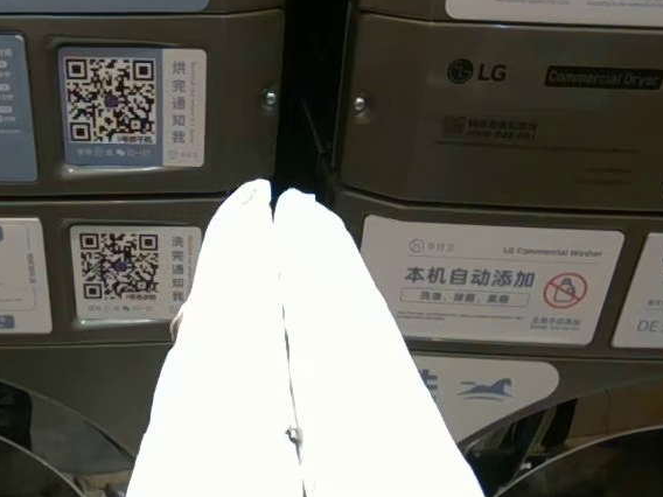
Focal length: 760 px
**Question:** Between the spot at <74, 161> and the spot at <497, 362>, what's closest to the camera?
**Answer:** The spot at <74, 161>.

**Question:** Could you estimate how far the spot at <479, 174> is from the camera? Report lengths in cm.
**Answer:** 57.8 cm.

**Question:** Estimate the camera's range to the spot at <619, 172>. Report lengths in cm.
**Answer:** 58.5 cm.

